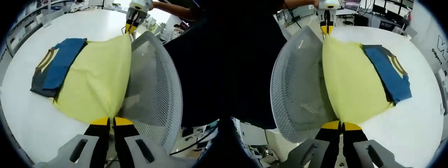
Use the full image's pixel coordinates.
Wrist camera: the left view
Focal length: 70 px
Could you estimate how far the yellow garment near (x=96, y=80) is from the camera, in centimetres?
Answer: 21.7 centimetres
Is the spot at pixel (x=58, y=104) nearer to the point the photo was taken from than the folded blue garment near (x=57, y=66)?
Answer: Yes
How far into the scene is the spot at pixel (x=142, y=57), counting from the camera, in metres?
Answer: 0.264 metres
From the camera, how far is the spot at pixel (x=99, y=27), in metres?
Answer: 0.450 metres
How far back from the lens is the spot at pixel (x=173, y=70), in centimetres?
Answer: 14.6 centimetres
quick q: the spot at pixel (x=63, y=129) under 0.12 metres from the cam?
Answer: No
